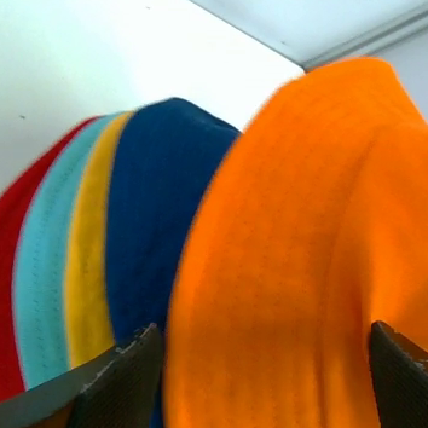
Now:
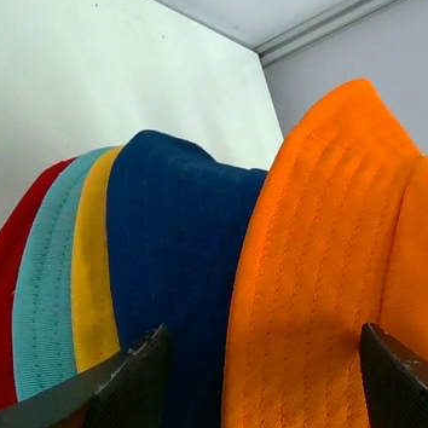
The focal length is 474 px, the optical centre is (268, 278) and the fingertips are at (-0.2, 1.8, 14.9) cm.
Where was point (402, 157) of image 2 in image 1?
[394, 116]
